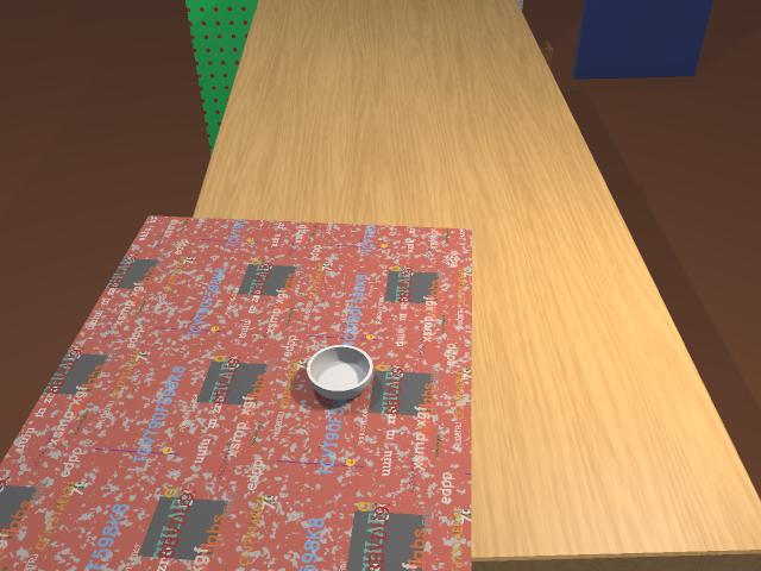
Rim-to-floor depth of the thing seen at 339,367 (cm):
1.5
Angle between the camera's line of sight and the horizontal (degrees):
38
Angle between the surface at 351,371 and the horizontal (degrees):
0
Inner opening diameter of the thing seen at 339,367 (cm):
5.3
